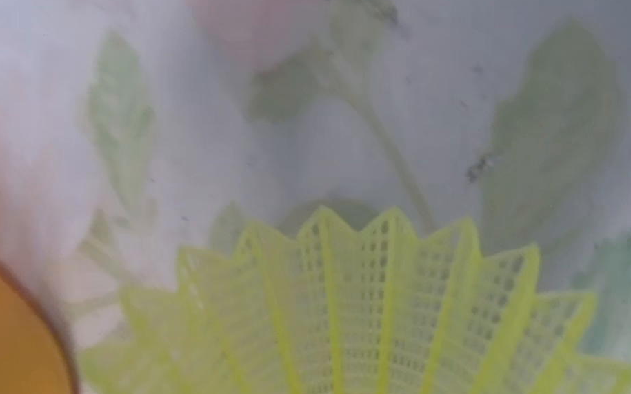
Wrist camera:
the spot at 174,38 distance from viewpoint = 15.3 cm
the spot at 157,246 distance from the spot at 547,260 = 11.8 cm
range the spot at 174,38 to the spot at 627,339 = 14.7 cm
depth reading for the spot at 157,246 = 15.7 cm
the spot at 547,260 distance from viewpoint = 11.0 cm
